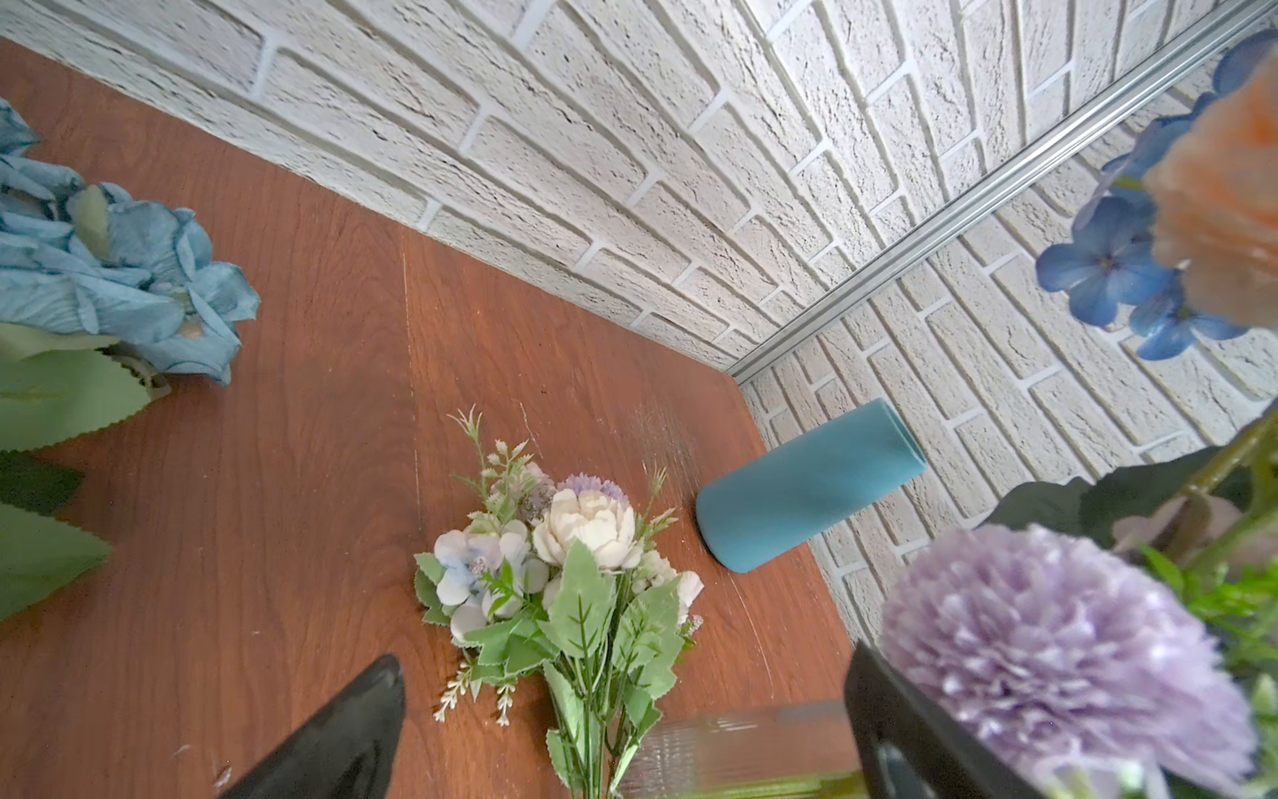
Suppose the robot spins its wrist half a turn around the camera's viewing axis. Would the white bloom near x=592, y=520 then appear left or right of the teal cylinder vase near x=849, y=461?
right

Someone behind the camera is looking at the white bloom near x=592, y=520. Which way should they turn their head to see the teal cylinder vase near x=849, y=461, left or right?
right

